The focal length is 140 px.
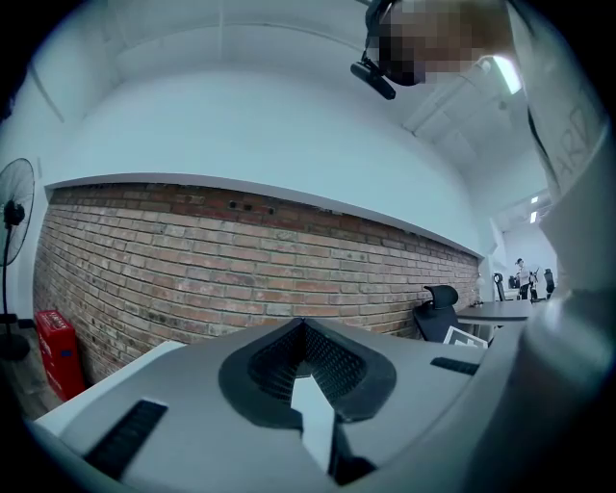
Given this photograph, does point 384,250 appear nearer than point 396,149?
Yes

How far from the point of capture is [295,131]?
750 mm

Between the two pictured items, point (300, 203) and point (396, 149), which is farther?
point (396, 149)

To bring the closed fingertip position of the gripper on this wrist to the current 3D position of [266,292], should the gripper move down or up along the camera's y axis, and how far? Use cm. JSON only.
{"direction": "down", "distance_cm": 16.4}

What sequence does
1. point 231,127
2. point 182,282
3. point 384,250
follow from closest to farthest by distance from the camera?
point 182,282
point 231,127
point 384,250

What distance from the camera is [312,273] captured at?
72.9cm

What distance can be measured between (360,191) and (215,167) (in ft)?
2.51

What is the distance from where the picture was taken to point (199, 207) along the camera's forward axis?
63.8 centimetres

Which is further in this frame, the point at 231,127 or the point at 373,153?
the point at 373,153

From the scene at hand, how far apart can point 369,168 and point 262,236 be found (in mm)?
803

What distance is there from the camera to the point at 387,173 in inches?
36.14

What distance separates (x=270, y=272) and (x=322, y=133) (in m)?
0.92

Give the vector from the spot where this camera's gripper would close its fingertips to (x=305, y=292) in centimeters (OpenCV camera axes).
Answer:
(-1.7, 17.8, 58.5)

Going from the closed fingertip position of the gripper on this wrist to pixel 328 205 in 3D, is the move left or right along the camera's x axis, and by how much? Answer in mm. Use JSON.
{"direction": "right", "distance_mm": 106}

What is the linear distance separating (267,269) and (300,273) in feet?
0.55

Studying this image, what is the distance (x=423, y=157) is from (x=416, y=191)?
82.8 cm

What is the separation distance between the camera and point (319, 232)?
0.80 metres

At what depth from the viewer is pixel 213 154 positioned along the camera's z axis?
0.57 m

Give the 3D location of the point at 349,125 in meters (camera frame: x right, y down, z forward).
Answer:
(0.340, -0.962, 0.944)

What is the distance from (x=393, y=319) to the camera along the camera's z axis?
2.668 ft

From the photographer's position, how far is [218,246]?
62.6 cm

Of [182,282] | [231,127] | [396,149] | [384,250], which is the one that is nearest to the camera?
[182,282]

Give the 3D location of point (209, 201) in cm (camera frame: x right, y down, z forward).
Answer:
(-51.3, -22.9, 65.9)

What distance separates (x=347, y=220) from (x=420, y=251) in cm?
74.8

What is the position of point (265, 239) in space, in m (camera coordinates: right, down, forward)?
(-0.209, -0.031, 0.700)

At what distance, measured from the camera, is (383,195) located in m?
0.83

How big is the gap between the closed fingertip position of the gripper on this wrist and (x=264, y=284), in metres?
0.59
